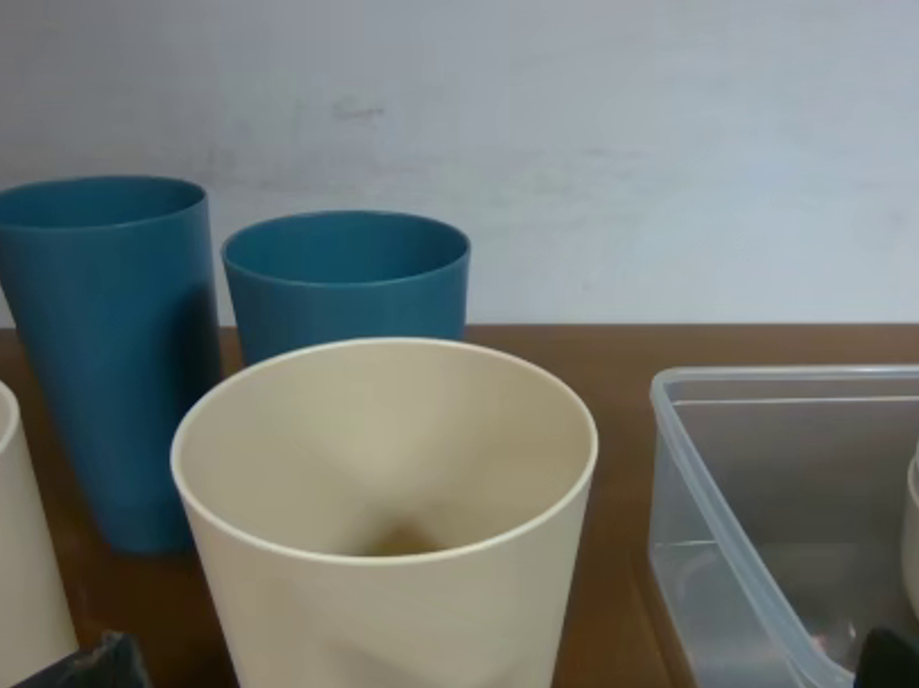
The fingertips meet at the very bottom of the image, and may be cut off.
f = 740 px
The lateral move that lines the hand up with the blue cup near column 98, row 245 is 16 centimetres left.
Relative to the end effector, the container near column 788, row 440 falls on the right.
